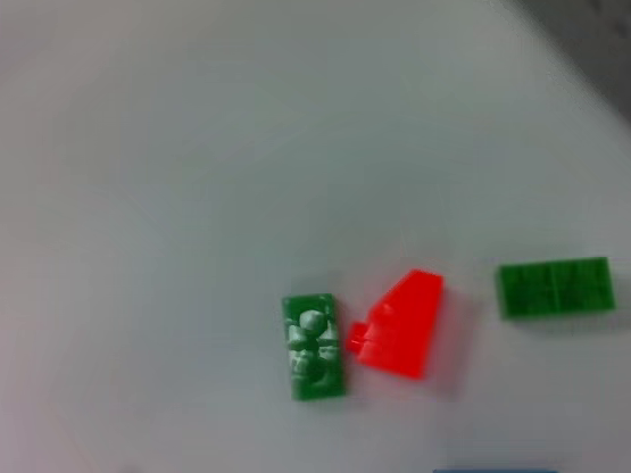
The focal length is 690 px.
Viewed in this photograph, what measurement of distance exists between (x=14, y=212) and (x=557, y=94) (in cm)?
18.7

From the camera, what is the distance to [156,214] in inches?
9.17

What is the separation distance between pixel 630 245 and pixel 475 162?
5.6 cm

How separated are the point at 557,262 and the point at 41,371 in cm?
16.7

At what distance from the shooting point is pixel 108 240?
23.2 cm

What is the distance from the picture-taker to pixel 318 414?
21.7 centimetres

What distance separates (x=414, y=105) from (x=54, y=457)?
16.3cm

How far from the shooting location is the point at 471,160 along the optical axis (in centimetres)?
22.9

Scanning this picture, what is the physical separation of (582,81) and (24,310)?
7.86 inches

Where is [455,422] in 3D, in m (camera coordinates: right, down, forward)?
(0.044, 0.058, 0.214)

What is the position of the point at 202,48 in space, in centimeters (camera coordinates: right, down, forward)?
(-3.9, -6.5, 24.2)

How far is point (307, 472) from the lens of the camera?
0.214 meters

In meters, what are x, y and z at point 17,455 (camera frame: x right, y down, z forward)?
(-0.094, 0.069, 0.222)

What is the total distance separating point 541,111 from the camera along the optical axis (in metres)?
0.230

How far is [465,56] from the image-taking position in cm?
23.5

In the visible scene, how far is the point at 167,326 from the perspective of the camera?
226 mm

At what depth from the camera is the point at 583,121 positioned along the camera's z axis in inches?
8.99

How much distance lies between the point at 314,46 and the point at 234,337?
0.103 m
